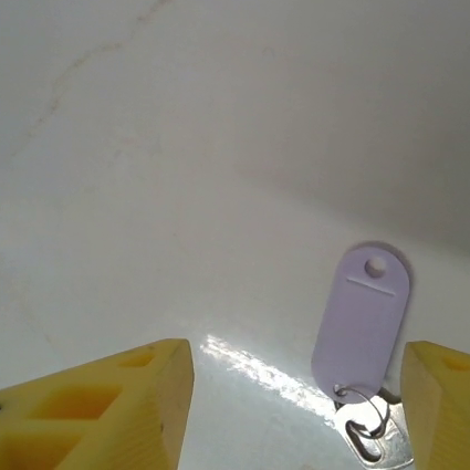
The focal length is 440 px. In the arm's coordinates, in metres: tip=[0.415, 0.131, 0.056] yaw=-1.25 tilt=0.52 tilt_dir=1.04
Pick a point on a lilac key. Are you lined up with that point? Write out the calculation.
Lilac key: pixel (363, 321)
Where the gripper would land: (344, 304)
Gap right in the picture: about 0.006 m
Gap up in the picture: about -0.004 m
Picture right, in the arm's axes = (cos(yaw), sin(yaw)) = (cos(-1.25), sin(-1.25)) = (0.315, -0.949)
Picture up, in the arm's axes = (-sin(yaw), cos(yaw)) = (0.949, 0.315)
Move = gap right * picture right + gap up * picture up = 0.006 * (0.315, -0.949) + (-0.004) * (0.949, 0.315) = (-0.002, -0.007) m
Goal = tip + move = (0.415, 0.131) + (-0.002, -0.007) = (0.413, 0.124) m
Distance to move = sqrt((-0.002)^2 + (-0.007)^2) = 0.007 m
Lined up (within 0.02 m)? 0.007 < 0.02, so yes
